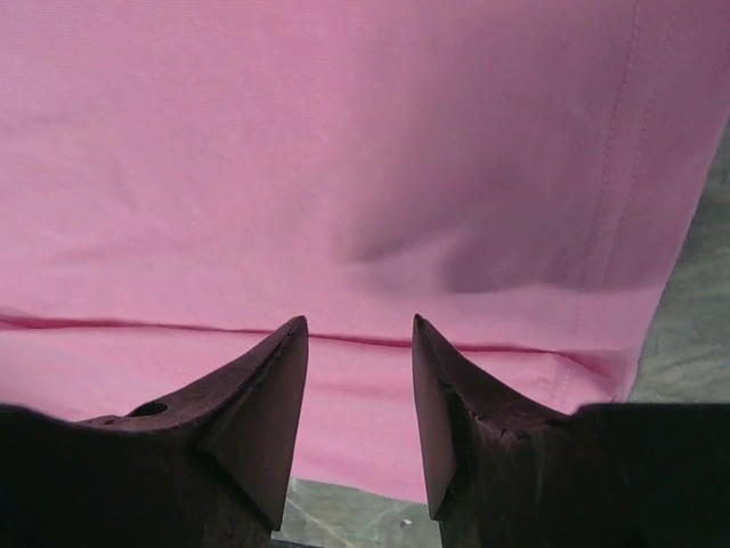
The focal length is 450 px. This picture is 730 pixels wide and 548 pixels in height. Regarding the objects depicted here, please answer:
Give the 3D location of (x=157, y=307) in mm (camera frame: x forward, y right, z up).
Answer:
(218, -106, -17)

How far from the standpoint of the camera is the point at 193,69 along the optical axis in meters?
0.132

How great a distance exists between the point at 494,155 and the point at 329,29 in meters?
0.055

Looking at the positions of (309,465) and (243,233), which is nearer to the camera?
(243,233)

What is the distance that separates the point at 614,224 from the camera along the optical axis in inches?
5.05

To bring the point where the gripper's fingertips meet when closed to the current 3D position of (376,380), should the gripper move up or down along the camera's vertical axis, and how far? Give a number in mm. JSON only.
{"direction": "down", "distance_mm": 32}

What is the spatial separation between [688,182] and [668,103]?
2.3 centimetres

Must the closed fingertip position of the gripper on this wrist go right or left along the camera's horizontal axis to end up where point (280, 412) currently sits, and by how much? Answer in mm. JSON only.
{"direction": "left", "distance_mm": 18}

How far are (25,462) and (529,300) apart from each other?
0.472 ft

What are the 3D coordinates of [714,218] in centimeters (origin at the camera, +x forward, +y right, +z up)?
(12.0, 9.2, 1.4)

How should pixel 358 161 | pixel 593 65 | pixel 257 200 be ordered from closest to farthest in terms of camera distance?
pixel 593 65, pixel 358 161, pixel 257 200

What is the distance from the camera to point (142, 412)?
73 mm

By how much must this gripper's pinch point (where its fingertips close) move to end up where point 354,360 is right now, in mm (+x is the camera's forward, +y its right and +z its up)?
(53, -4, -21)

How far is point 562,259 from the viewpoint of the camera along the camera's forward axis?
5.53 inches

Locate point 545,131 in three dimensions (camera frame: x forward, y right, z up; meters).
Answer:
(0.117, 0.045, 0.037)

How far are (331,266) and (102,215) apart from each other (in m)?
0.101

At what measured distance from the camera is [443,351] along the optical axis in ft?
0.362

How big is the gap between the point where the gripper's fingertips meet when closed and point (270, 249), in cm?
4.9

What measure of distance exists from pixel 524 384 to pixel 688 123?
0.366ft

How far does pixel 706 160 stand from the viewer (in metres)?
0.111

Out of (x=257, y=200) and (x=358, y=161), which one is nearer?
(x=358, y=161)

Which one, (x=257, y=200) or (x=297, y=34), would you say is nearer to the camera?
(x=297, y=34)

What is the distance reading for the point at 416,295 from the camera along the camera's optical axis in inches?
6.56

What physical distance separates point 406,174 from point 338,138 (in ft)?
0.076

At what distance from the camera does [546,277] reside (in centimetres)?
14.6

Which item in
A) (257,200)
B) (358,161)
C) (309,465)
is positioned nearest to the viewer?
(358,161)

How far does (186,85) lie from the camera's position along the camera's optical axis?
13.6cm
